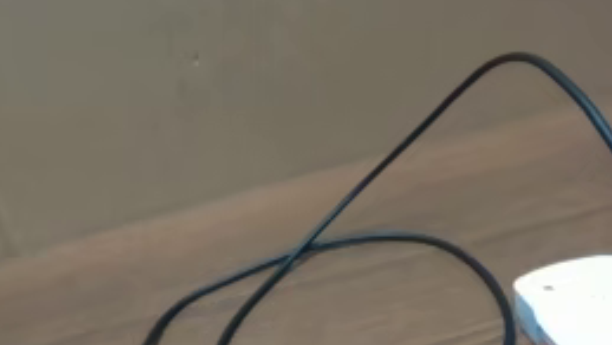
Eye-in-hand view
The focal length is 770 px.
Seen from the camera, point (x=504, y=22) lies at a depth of 0.628 meters.
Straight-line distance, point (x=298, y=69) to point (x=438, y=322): 0.259 meters.
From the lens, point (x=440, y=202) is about 0.548 meters away.
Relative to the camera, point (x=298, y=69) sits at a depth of 0.613 meters.
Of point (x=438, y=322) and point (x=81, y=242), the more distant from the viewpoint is point (x=81, y=242).
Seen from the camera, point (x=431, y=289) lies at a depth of 0.454 meters.
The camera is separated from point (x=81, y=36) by 0.573 meters.
